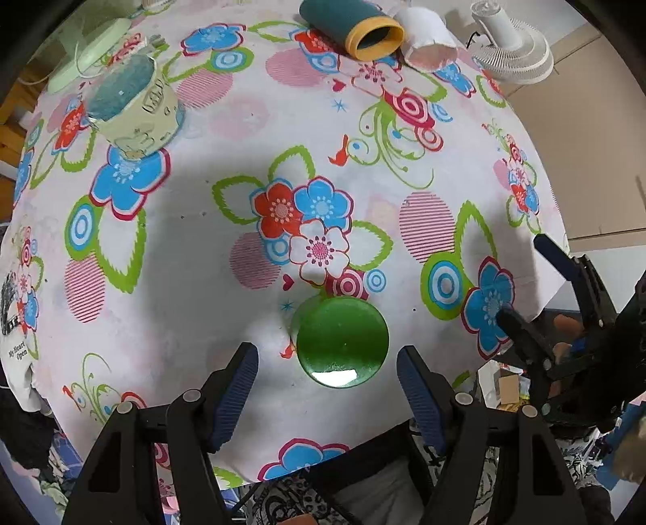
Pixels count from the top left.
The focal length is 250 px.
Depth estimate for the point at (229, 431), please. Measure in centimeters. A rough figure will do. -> 7 centimeters.
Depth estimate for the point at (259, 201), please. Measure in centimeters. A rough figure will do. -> 16 centimeters.
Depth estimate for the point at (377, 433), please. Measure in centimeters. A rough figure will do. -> 17 centimeters.
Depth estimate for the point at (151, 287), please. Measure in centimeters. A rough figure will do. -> 14 centimeters.
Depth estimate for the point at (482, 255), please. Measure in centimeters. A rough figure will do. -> 19 centimeters.
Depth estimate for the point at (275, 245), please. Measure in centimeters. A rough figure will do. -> 16 centimeters.
